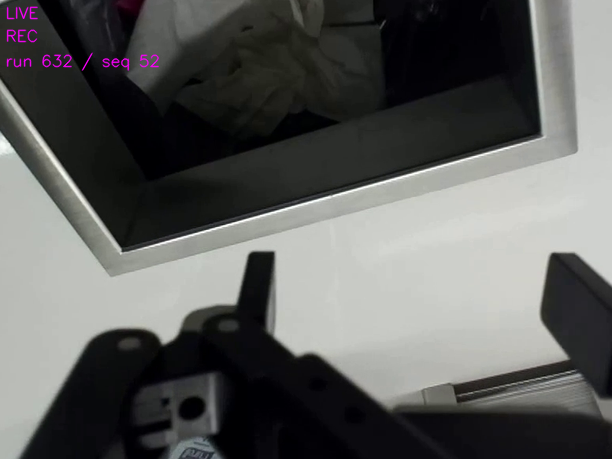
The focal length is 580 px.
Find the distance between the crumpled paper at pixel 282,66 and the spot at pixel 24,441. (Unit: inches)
15.9 in
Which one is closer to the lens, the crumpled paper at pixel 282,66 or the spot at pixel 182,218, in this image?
the spot at pixel 182,218
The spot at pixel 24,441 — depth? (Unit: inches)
20.3 in
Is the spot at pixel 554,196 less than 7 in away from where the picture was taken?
no
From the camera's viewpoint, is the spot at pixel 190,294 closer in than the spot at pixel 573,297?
no
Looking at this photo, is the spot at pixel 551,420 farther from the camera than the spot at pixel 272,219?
no
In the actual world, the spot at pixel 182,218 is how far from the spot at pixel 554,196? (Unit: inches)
8.9 in
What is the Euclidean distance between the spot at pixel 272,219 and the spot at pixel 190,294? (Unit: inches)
3.6 in
